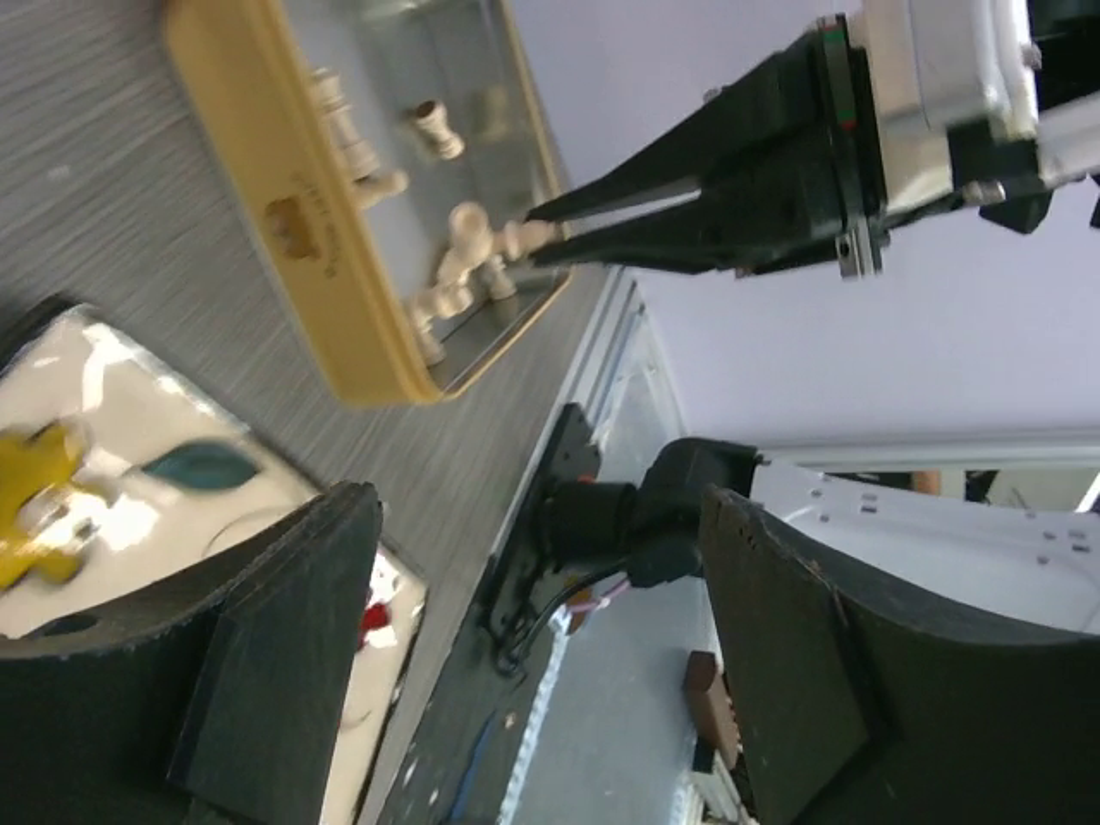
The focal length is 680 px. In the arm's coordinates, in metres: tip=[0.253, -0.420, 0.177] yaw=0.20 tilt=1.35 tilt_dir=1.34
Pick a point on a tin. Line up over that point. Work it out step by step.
Tin: at (329, 258)
Spot straight below the gripper: (135, 516)
Error right in the picture ~ 0.050 m
Error up in the picture ~ 0.104 m
Picture right, in the arm's axes = (cos(yaw), sin(yaw)) = (cos(0.20), sin(0.20)) = (0.980, 0.199)
Picture up, in the arm's axes = (-sin(yaw), cos(yaw)) = (-0.199, 0.980)
Move = error right * picture right + error up * picture up = 0.050 * (0.980, 0.199) + 0.104 * (-0.199, 0.980) = (0.028, 0.112) m
New position = tip + move = (0.253, -0.420) + (0.028, 0.112) = (0.281, -0.308) m
Length of the move = sqrt(0.028**2 + 0.112**2) = 0.115 m
Lined up before moving (within 0.02 m)? 0.115 >= 0.02, so no
